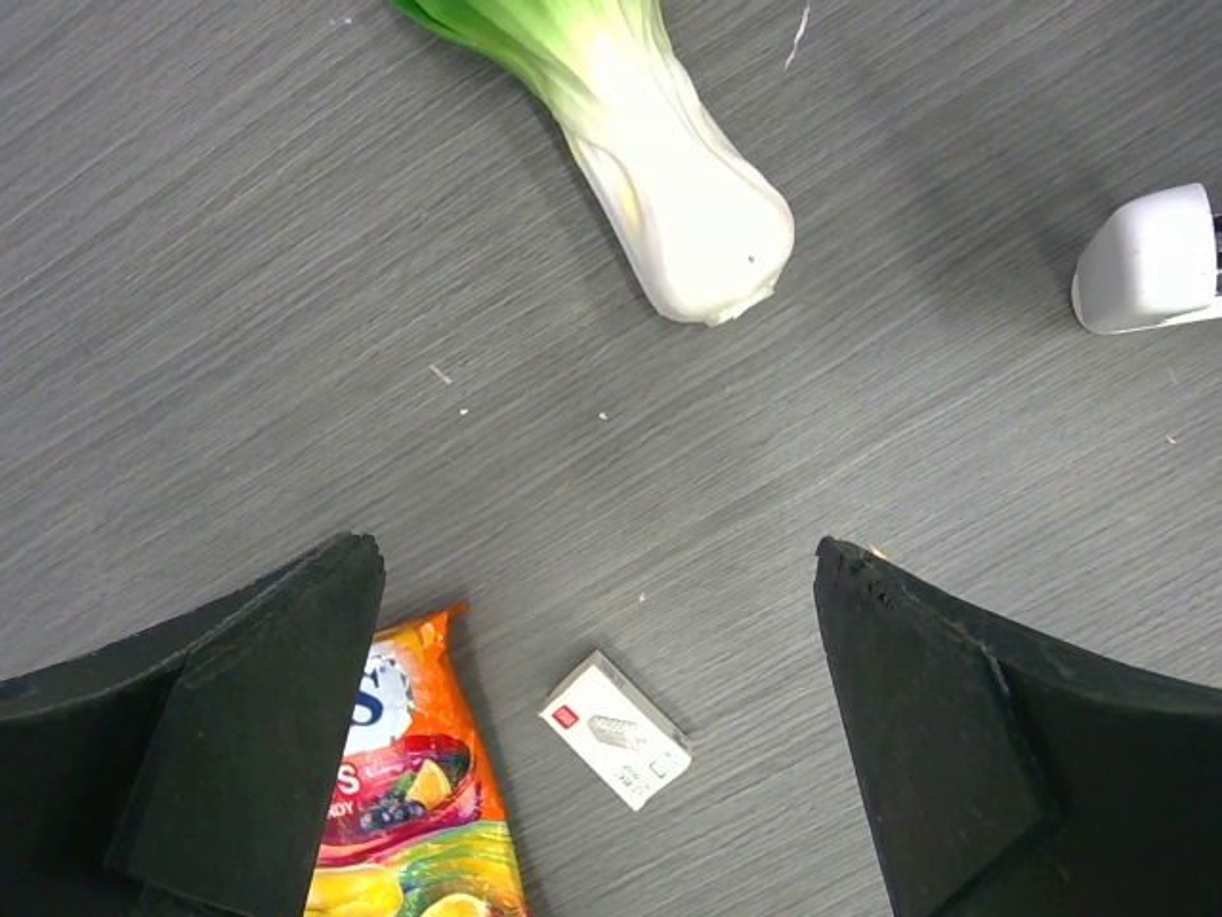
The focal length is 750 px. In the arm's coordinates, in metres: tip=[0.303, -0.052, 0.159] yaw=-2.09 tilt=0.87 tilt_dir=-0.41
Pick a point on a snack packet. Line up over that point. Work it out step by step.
Snack packet: pixel (417, 845)
Going straight down, the gripper lands at: (646, 503)
Gap right in the image ~ -0.085 m
Gap up in the image ~ -0.131 m
Image right, in the arm's axes = (cos(yaw), sin(yaw)) = (cos(-2.09), sin(-2.09)) = (-0.496, -0.868)
Image up, in the arm's axes = (-sin(yaw), cos(yaw)) = (0.868, -0.496)
Move = gap right * image right + gap up * image up = -0.085 * (-0.496, -0.868) + (-0.131) * (0.868, -0.496) = (-0.072, 0.139) m
New position = tip + move = (0.303, -0.052) + (-0.072, 0.139) = (0.231, 0.087) m
Length of the move = sqrt((-0.072)**2 + 0.139**2) = 0.157 m
Lined up to begin with (within 0.02 m)? 0.157 >= 0.02, so no
